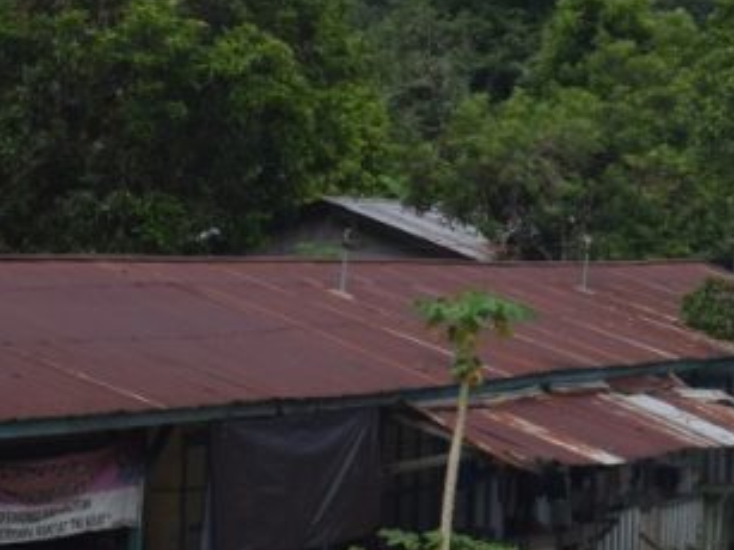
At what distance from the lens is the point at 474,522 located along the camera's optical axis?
64.7ft

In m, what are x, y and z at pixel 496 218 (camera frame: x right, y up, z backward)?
(1.86, 0.81, -31.22)

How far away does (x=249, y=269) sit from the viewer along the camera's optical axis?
20456 mm

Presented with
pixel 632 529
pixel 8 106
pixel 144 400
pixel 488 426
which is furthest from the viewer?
pixel 8 106

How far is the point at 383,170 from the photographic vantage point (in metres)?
34.3

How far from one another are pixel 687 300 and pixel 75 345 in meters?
10.5

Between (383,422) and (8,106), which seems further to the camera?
(8,106)

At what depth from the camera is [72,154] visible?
27557 millimetres

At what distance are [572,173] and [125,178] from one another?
707 cm

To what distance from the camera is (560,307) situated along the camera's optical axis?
2299cm

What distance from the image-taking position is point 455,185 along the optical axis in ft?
101

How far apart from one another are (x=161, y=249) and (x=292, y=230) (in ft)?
9.14

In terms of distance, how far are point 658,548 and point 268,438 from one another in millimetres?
6892

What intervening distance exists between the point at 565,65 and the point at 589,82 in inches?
101

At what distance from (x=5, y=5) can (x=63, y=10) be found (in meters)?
0.68

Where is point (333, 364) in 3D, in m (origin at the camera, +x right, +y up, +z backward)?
(-0.25, -0.69, -16.94)

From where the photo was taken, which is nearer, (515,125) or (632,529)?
(632,529)

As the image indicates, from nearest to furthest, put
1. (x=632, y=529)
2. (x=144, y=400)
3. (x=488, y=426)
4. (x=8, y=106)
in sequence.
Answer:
(x=144, y=400) < (x=488, y=426) < (x=632, y=529) < (x=8, y=106)

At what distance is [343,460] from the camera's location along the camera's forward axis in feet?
53.2

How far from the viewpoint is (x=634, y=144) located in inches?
1244

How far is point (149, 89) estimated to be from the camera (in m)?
26.2

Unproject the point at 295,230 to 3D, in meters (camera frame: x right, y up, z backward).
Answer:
(-0.96, 0.60, -29.81)

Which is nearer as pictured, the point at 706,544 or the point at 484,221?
the point at 706,544
